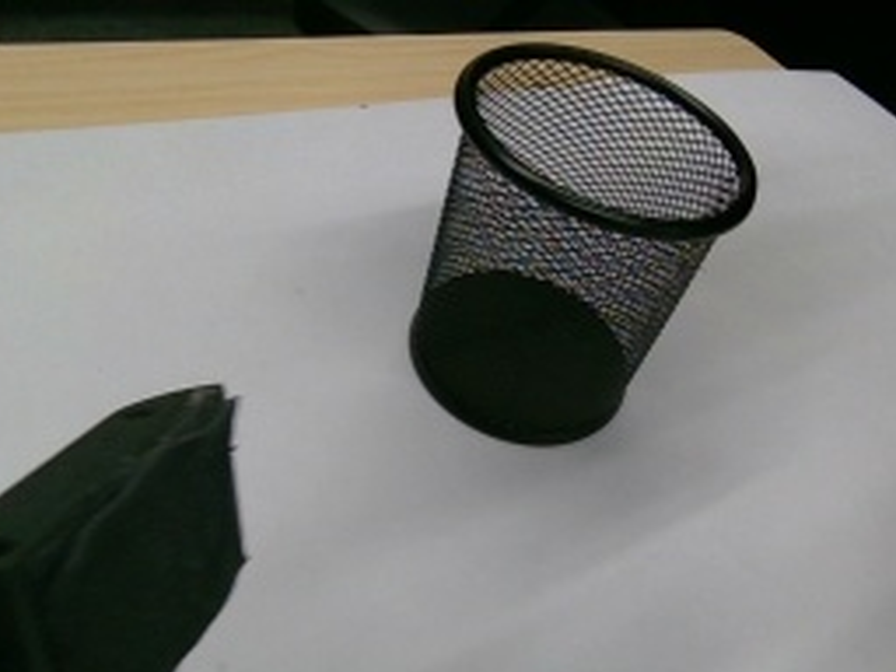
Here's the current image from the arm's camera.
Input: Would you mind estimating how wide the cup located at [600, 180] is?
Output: 7.7 centimetres.
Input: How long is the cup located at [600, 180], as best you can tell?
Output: 12.5 centimetres.
